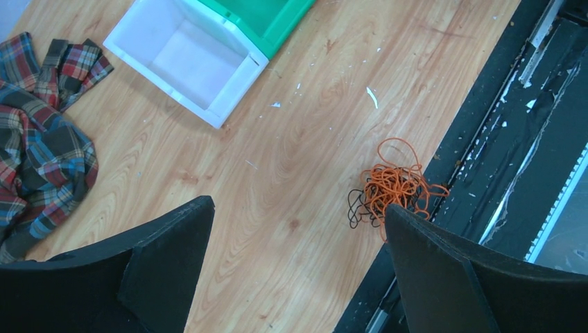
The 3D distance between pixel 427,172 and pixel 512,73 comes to 179mm.
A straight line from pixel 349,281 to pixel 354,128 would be 207mm long.
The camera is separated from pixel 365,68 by 427mm.
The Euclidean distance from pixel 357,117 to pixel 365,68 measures 73mm.
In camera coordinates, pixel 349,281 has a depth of 397mm.
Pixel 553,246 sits 369mm from the camera.
